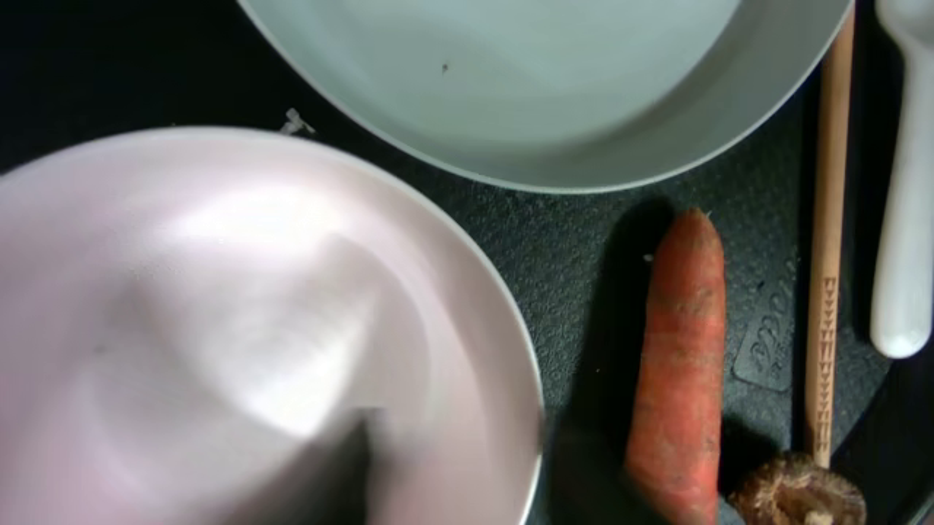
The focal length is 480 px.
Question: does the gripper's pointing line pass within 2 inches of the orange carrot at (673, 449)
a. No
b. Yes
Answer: a.

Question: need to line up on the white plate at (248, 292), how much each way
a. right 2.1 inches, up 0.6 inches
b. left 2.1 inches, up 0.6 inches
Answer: b.

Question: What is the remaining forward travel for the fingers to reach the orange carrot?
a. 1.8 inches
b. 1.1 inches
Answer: b.

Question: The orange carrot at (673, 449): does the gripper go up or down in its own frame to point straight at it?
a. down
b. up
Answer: a.

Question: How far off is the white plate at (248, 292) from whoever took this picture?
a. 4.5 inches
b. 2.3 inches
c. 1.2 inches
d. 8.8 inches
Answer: a.

